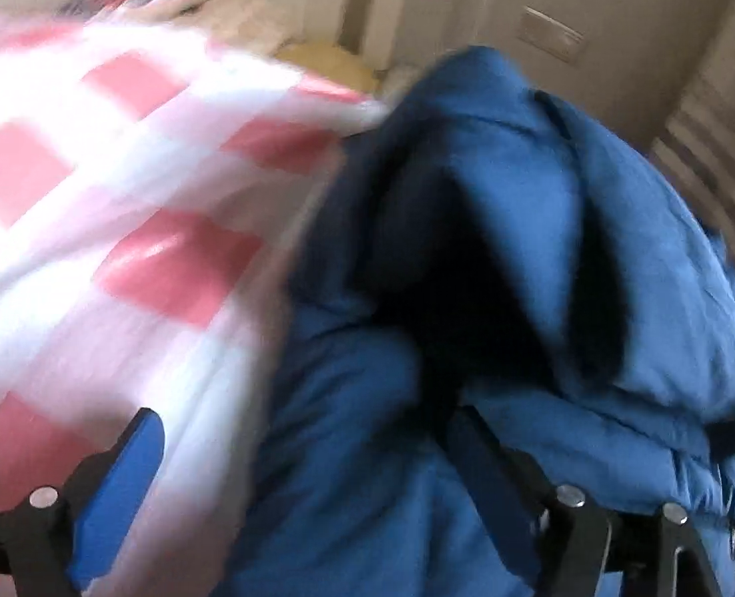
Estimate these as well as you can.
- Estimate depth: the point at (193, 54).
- 26.0 centimeters
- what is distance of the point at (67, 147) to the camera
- 17.3 centimeters
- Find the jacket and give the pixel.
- (569, 449)
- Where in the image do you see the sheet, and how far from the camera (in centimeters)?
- (8, 240), 13.4 centimeters
